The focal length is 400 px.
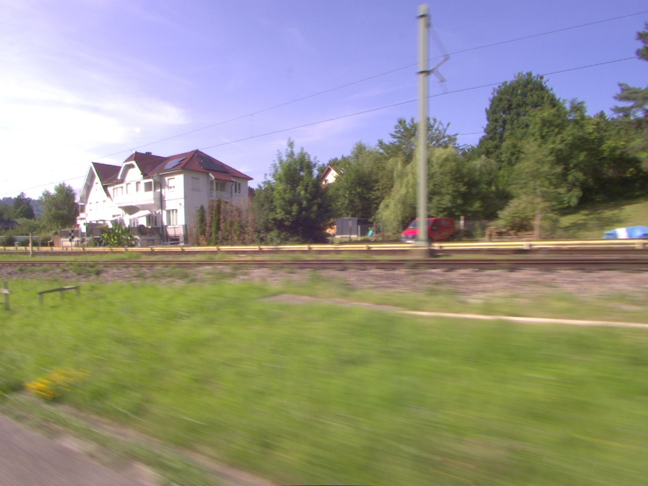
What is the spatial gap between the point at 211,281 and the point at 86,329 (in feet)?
13.0

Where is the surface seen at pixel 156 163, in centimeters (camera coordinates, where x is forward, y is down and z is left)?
(5115, -980, 2142)

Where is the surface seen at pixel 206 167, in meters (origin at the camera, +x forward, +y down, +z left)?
(48.32, -8.76, 14.19)

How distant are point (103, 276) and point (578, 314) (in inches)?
506

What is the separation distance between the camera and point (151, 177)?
47.9m

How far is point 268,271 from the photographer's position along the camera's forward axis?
10.5 m

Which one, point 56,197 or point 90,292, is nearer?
point 90,292

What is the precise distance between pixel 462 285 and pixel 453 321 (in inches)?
97.6

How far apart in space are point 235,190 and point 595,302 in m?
48.8

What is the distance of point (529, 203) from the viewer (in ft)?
76.5

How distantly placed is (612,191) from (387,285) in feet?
124

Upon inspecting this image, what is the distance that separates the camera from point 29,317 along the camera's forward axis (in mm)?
7472

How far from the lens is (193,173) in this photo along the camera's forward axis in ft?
153

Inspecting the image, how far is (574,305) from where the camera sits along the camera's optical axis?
5974 millimetres

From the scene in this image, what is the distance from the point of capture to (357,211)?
157ft

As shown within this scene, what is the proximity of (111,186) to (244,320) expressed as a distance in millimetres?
57899

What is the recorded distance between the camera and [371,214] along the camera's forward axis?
45.6 m

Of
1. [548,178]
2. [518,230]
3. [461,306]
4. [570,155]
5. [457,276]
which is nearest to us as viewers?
[461,306]

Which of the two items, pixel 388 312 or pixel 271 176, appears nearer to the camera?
pixel 388 312

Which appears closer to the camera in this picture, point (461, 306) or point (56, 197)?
point (461, 306)

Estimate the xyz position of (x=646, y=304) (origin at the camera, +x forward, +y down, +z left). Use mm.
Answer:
(5924, 891, -4833)

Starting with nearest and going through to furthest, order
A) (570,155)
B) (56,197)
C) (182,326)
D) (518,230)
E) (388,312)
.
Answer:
1. (182,326)
2. (388,312)
3. (518,230)
4. (570,155)
5. (56,197)

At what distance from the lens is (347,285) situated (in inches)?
327
